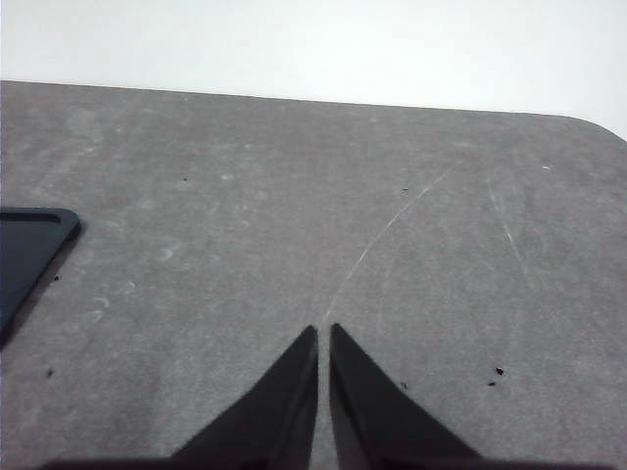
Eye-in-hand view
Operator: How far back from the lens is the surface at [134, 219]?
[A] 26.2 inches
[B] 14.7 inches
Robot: B
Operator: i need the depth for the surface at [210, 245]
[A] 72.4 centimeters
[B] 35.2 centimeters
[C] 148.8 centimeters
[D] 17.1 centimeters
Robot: B
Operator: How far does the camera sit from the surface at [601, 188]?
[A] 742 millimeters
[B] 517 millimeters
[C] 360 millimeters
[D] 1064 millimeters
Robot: B
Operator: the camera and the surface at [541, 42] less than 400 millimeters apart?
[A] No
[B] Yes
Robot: A
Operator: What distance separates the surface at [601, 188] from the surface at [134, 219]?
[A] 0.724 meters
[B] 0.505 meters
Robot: B
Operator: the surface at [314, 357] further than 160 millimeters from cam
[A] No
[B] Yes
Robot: A
